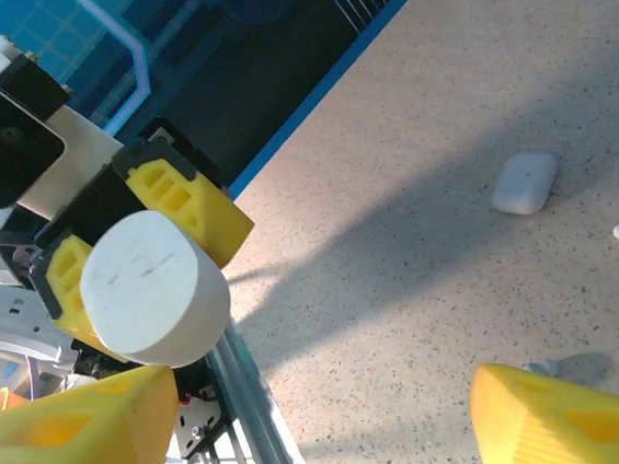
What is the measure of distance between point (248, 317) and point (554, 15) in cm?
49.7

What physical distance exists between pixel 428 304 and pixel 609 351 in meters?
0.139

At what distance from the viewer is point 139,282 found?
0.138 metres

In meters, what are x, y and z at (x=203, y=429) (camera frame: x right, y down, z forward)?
(-0.113, 0.211, 0.458)

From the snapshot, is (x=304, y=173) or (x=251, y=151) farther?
(x=251, y=151)

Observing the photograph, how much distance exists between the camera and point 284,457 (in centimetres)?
38.9

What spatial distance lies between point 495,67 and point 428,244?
0.236m

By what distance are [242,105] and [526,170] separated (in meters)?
0.521

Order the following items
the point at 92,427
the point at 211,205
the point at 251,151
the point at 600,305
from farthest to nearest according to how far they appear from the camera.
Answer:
the point at 251,151
the point at 600,305
the point at 211,205
the point at 92,427

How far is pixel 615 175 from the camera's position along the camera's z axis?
1.077 ft

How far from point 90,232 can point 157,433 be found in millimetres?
146

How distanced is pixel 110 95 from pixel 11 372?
628 mm

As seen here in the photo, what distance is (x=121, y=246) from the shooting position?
0.491ft

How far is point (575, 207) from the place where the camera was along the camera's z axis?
0.336 m

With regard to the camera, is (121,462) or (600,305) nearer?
(121,462)

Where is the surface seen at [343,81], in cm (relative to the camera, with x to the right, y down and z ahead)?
(5.6, -25.1, 71.0)

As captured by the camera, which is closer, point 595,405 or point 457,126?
point 595,405

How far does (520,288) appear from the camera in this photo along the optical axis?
1.082 feet

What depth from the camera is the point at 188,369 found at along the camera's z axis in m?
0.505

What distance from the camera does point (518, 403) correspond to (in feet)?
0.237

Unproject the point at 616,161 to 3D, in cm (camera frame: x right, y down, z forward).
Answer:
(24.4, -5.6, 33.4)

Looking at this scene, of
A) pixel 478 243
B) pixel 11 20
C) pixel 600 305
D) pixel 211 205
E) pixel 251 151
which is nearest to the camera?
pixel 211 205

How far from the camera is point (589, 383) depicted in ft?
0.880
